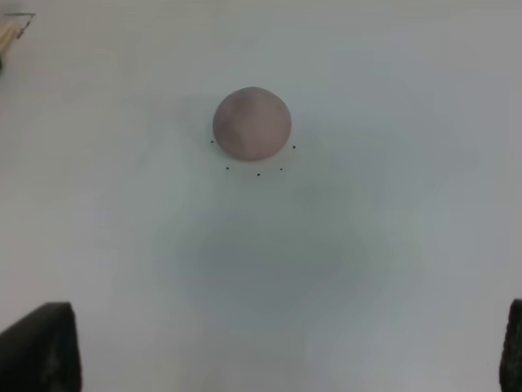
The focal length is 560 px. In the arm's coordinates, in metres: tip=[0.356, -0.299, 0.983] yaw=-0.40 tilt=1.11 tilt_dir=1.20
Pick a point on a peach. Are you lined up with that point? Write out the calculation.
Peach: pixel (251, 124)
Where the gripper would land if lowered straight down: below the image
Offset right in the image: about -0.029 m
Offset up in the image: about 0.306 m
Image right, in the arm's axes = (cos(yaw), sin(yaw)) = (cos(-0.40), sin(-0.40)) = (0.921, -0.389)
Image up, in the arm's axes = (-sin(yaw), cos(yaw)) = (0.389, 0.921)
Move = offset right * image right + offset up * image up = -0.029 * (0.921, -0.389) + 0.306 * (0.389, 0.921) = (0.092, 0.293) m
Target = tip + move = (0.356, -0.299) + (0.092, 0.293) = (0.448, -0.006) m
Length of the move = sqrt(0.092^2 + 0.293^2) = 0.307 m
Lined up (within 0.02 m)? 0.307 >= 0.02, so no
